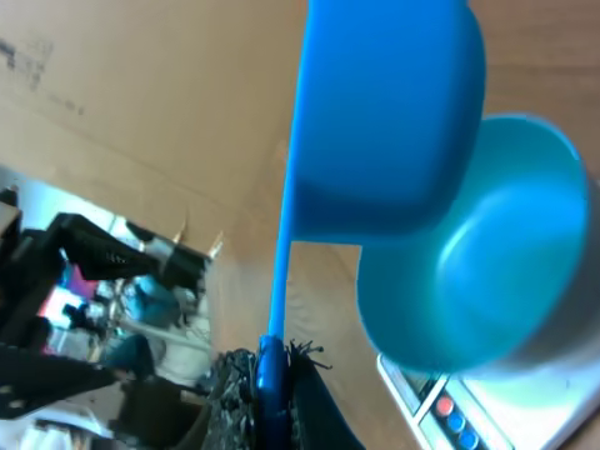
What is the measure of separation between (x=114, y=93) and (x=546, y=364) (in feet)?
2.842

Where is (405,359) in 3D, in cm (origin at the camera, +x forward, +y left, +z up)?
(25.0, -6.4, -8.2)

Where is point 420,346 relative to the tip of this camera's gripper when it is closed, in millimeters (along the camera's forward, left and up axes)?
(182, -85, -48)

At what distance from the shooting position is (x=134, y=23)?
2.530ft

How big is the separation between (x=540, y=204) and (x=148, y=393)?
0.508 meters

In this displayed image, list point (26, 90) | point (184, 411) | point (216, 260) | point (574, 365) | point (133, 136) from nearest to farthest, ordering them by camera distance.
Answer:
point (574, 365) < point (184, 411) < point (26, 90) < point (133, 136) < point (216, 260)

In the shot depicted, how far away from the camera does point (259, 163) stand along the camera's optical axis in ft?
3.379

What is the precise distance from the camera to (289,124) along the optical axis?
1005 mm

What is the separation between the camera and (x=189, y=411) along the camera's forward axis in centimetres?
56.4

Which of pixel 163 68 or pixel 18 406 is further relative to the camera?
pixel 163 68

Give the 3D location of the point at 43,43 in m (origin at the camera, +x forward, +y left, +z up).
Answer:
(0.730, 0.480, 0.340)

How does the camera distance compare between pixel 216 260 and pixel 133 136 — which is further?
pixel 216 260

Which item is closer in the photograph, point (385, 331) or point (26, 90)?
point (385, 331)

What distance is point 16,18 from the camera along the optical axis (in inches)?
27.52

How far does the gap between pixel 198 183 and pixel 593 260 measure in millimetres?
918

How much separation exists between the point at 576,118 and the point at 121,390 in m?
0.579

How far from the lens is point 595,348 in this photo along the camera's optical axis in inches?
8.55

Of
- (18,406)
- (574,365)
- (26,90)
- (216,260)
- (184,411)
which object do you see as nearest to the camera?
(574,365)

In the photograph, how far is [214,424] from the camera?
2.36 inches

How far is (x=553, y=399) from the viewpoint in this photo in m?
0.239

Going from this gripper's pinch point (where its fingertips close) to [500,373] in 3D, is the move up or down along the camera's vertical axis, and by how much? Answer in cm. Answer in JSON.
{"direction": "down", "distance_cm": 4.2}

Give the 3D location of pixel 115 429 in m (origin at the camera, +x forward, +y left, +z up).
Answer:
(0.502, 0.234, -0.259)

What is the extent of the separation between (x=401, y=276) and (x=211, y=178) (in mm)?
770

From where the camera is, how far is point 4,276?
264 millimetres

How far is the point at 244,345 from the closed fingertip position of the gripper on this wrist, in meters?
0.630

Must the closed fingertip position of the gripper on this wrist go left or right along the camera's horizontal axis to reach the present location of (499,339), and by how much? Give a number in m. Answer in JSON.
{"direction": "right", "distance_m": 0.139}

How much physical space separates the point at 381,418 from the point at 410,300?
131mm
